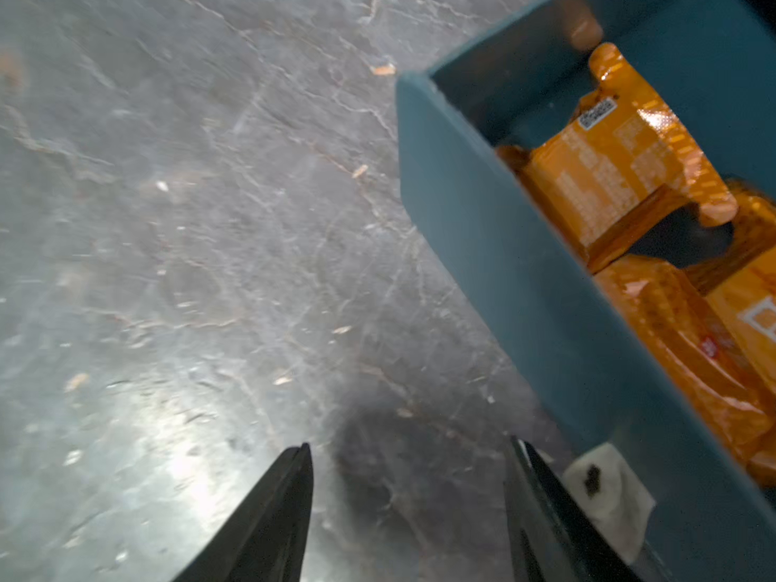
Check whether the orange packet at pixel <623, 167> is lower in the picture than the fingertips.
no

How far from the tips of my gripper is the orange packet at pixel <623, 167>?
10.7 cm

